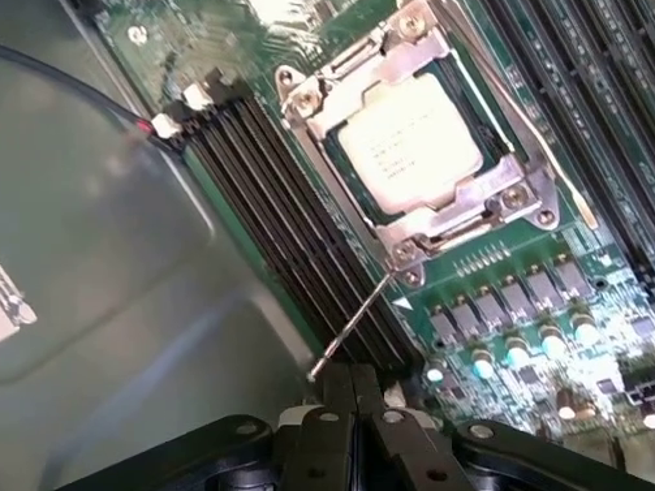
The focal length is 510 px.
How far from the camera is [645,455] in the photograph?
19.8 cm

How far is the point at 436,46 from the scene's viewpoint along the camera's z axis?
6.80 inches

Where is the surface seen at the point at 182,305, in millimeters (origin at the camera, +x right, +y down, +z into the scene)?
(-56, 23, 197)

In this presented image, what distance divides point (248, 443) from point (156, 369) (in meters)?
0.088

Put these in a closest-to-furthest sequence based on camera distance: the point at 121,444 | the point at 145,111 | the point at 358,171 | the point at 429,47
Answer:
1. the point at 121,444
2. the point at 429,47
3. the point at 358,171
4. the point at 145,111

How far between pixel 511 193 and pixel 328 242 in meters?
0.076

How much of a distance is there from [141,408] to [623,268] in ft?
0.570

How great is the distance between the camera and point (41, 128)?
178 mm

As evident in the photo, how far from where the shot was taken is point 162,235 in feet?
0.669

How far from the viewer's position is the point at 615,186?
175 millimetres

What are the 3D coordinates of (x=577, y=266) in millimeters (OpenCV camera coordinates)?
(90, 8, 188)

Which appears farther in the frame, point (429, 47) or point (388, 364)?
point (388, 364)

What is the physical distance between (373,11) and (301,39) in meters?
0.029

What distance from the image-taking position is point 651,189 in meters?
0.172

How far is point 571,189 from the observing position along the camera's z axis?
0.181 m

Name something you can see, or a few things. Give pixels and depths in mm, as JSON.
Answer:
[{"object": "cpu", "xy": [416, 149], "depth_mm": 187}, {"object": "mobo", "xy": [220, 38], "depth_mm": 204}]

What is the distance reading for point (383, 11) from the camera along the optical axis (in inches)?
7.12

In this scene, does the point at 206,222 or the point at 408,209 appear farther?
the point at 206,222
